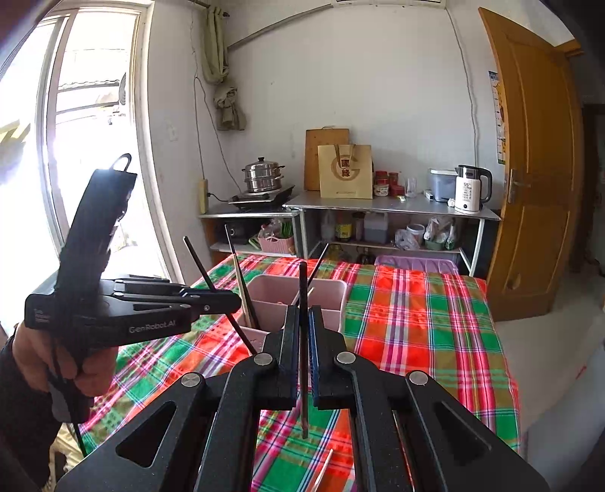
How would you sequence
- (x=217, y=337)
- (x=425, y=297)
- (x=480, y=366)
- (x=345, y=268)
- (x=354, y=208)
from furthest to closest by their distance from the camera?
(x=354, y=208)
(x=345, y=268)
(x=425, y=297)
(x=217, y=337)
(x=480, y=366)

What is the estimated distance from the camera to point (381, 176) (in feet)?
4.571

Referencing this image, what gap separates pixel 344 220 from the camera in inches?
60.73

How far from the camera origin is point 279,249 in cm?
141.0

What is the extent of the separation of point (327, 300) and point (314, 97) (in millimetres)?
1550

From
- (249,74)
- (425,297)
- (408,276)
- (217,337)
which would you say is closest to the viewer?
(217,337)

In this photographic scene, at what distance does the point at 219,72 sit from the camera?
1.216m

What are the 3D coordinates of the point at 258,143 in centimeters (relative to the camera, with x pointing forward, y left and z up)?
(164.2, 32.4, 85.4)

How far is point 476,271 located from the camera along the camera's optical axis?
41.91 inches

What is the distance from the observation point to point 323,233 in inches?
63.18

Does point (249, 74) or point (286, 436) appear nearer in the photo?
point (286, 436)

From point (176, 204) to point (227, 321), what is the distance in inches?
45.48

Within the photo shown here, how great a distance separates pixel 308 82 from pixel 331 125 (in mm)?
376

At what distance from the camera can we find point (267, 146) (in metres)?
1.635

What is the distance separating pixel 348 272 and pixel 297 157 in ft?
4.129

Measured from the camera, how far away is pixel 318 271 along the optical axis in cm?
63.2

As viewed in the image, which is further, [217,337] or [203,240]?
[203,240]

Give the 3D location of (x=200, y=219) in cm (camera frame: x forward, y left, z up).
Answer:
(151.9, 70.3, 24.1)

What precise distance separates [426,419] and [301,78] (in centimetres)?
182.3

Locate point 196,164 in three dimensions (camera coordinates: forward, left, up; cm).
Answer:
(139.5, 70.9, 61.1)

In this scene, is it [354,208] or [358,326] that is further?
[354,208]

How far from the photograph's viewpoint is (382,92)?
1.197 m

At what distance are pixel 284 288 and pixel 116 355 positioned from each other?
0.274m
